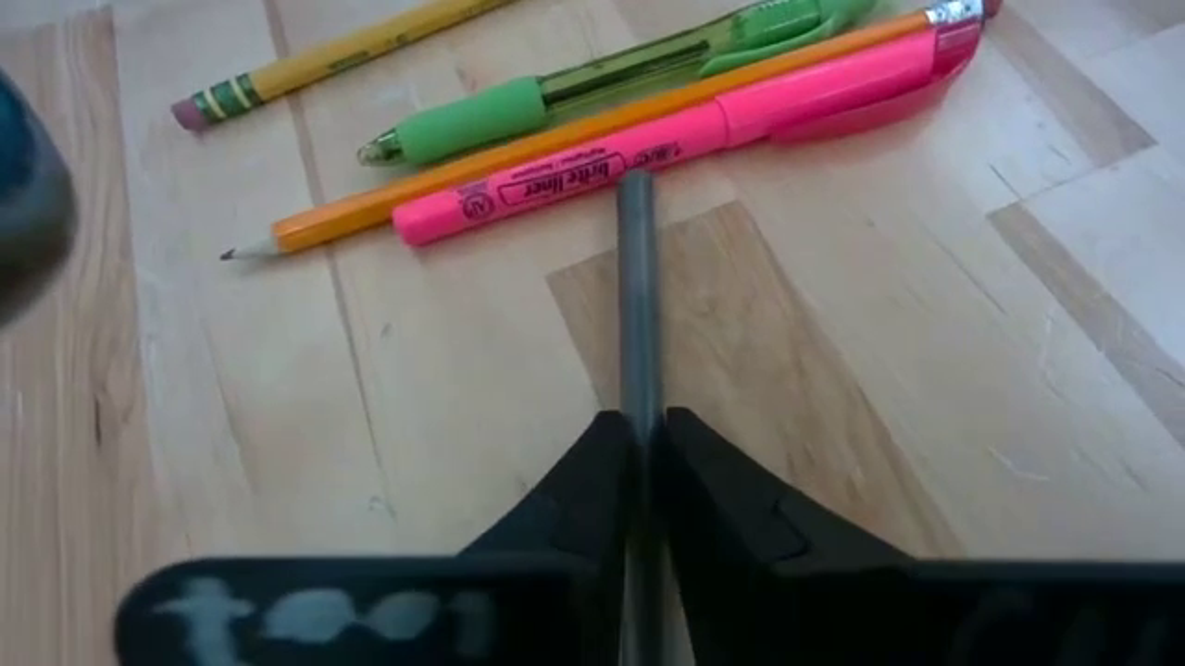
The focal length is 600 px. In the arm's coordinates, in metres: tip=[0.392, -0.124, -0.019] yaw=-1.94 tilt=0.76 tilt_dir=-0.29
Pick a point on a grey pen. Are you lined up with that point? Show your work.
Grey pen: pixel (637, 295)
Where the gripper would land if lowered vertically: (652, 443)
Offset right in the picture ~ -0.002 m
Offset up in the picture ~ 0.019 m
Picture right, in the arm's axes = (cos(yaw), sin(yaw)) = (cos(-1.94), sin(-1.94)) = (-0.361, -0.933)
Picture up, in the arm's axes = (-sin(yaw), cos(yaw)) = (0.933, -0.361)
Move = offset right * picture right + offset up * picture up = -0.002 * (-0.361, -0.933) + 0.019 * (0.933, -0.361) = (0.018, -0.005) m
Goal = tip + move = (0.392, -0.124) + (0.018, -0.005) = (0.410, -0.129) m
Distance to move = sqrt(0.018**2 + (-0.005)**2) = 0.019 m
Lined up (within 0.02 m)? 0.019 < 0.02, so yes
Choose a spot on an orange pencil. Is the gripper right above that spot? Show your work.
Orange pencil: pixel (593, 121)
Where the gripper would land if lowered vertically: (652, 443)
Offset right in the picture ~ -0.008 m
Offset up in the picture ~ 0.052 m
Picture right, in the arm's axes = (cos(yaw), sin(yaw)) = (cos(-1.94), sin(-1.94)) = (-0.361, -0.933)
Picture up, in the arm's axes = (-sin(yaw), cos(yaw)) = (0.933, -0.361)
Move = offset right * picture right + offset up * picture up = -0.008 * (-0.361, -0.933) + 0.052 * (0.933, -0.361) = (0.051, -0.011) m
Goal = tip + move = (0.392, -0.124) + (0.051, -0.011) = (0.443, -0.135) m
Distance to move = sqrt(0.051**2 + (-0.011)**2) = 0.052 m
Lined up (within 0.02 m)? 0.052 >= 0.02, so no
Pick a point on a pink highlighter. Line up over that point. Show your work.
Pink highlighter: pixel (686, 137)
Where the gripper would land if lowered vertically: (652, 443)
Offset right in the picture ~ 0.008 m
Offset up in the picture ~ 0.046 m
Picture right, in the arm's axes = (cos(yaw), sin(yaw)) = (cos(-1.94), sin(-1.94)) = (-0.361, -0.933)
Picture up, in the arm's axes = (-sin(yaw), cos(yaw)) = (0.933, -0.361)
Move = offset right * picture right + offset up * picture up = 0.008 * (-0.361, -0.933) + 0.046 * (0.933, -0.361) = (0.040, -0.024) m
Goal = tip + move = (0.392, -0.124) + (0.040, -0.024) = (0.432, -0.148) m
Distance to move = sqrt(0.040**2 + (-0.024)**2) = 0.047 m
Lined up before the move (within 0.02 m)? 0.047 >= 0.02, so no
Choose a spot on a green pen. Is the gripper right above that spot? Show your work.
Green pen: pixel (611, 78)
Where the gripper would land if lowered vertically: (652, 443)
Offset right in the picture ~ -0.005 m
Offset up in the picture ~ 0.063 m
Picture right, in the arm's axes = (cos(yaw), sin(yaw)) = (cos(-1.94), sin(-1.94)) = (-0.361, -0.933)
Picture up, in the arm's axes = (-sin(yaw), cos(yaw)) = (0.933, -0.361)
Move = offset right * picture right + offset up * picture up = -0.005 * (-0.361, -0.933) + 0.063 * (0.933, -0.361) = (0.061, -0.018) m
Goal = tip + move = (0.392, -0.124) + (0.061, -0.018) = (0.453, -0.142) m
Distance to move = sqrt(0.061**2 + (-0.018)**2) = 0.064 m
Lined up (within 0.02 m)? 0.064 >= 0.02, so no
